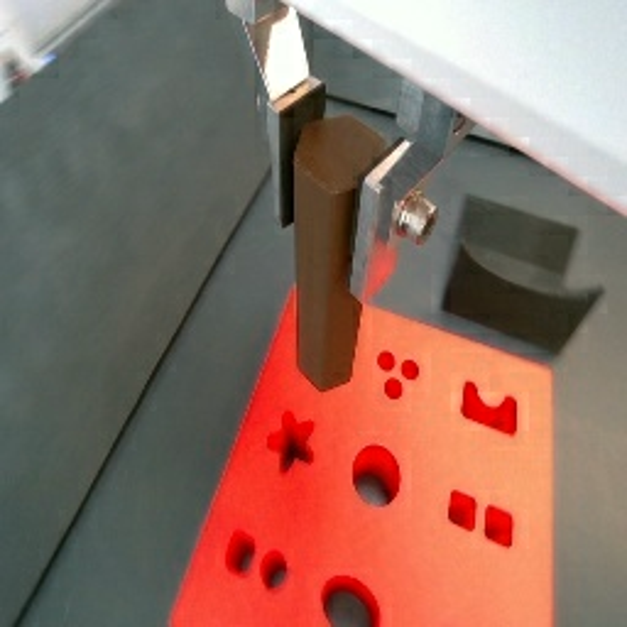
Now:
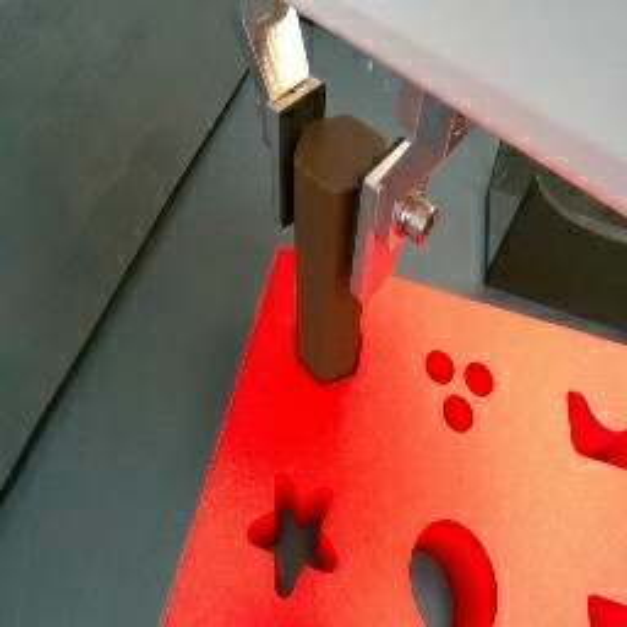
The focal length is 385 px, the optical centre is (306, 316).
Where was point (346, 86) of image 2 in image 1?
hidden
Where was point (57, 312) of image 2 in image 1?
[160, 315]
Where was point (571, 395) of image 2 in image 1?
[467, 383]
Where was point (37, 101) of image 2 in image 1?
[153, 187]
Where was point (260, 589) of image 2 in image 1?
[272, 467]
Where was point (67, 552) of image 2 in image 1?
[166, 454]
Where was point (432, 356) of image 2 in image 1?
[382, 354]
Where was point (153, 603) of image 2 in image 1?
[213, 486]
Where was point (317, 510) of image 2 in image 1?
[307, 437]
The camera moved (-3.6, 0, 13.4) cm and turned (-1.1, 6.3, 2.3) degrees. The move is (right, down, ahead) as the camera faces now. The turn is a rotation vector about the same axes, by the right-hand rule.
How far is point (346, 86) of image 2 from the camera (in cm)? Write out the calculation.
Match in image 1: hidden, so can't triangulate
Estimated depth ≈ 39.0 cm
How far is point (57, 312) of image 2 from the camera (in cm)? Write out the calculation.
Match in image 1: (160, 315)
Lens distortion: small
With the camera's turn undone = (160, 315) rotated by (1.1, -6.3, -2.3) degrees = (109, 314)
Disparity in x = 109 - 57 = 52 px
Pixels from centre = 109 - 306 = -197 px
Depth = (focal length × move right - pixels from centre × move ahead) / disparity = (385 × (-3.6) - (-197) × 13.4) / 52 = (-1386 - (-2639.8)) / 52 = 1253.8 / 52 = 24.1 cm
